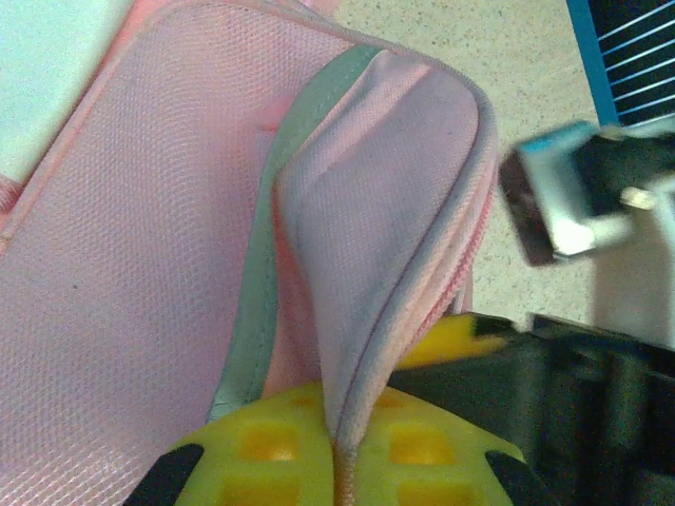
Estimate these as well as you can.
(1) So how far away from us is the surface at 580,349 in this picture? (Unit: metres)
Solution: Approx. 0.093 m
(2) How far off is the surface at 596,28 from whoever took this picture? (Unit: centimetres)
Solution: Approx. 48.2 cm
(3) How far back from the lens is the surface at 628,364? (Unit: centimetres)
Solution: Approx. 9.2 cm
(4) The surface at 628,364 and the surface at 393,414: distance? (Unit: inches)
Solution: Approx. 2.3 in
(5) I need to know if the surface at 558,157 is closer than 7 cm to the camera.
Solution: No
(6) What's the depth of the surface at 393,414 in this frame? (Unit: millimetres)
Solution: Approx. 73 mm
